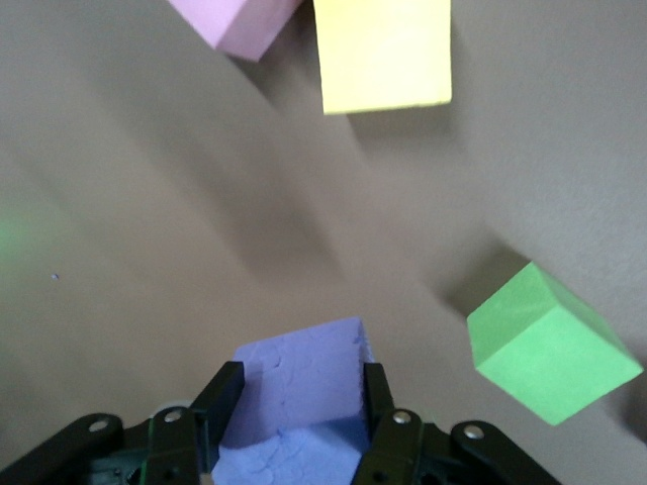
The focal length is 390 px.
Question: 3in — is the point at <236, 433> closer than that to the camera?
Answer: No.

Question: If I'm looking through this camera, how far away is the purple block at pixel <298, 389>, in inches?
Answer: Maybe 5.8in.

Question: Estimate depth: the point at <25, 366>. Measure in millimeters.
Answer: 425mm, roughly.

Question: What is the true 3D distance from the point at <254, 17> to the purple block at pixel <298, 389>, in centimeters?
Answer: Around 19.1cm.

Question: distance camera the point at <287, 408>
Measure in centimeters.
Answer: Estimated at 14.0cm.

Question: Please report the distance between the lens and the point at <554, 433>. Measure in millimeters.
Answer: Close to 299mm.

